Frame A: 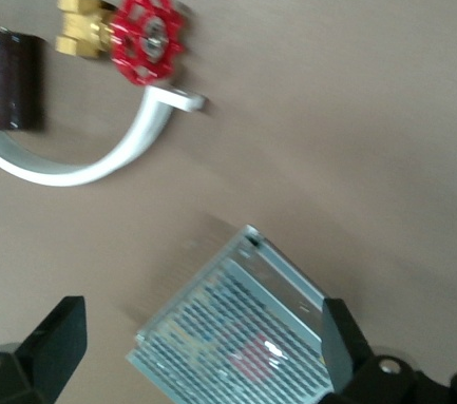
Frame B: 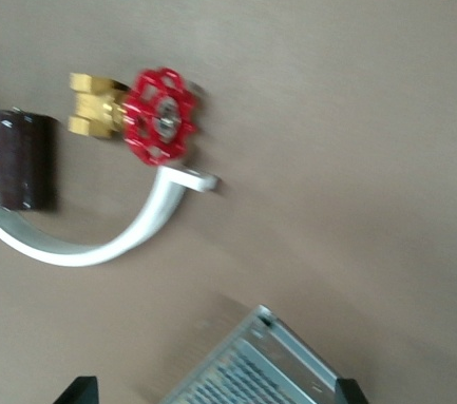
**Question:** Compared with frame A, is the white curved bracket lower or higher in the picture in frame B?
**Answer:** lower

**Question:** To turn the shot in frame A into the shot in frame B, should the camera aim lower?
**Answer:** no

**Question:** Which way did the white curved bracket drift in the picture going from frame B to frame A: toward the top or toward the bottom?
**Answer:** toward the top

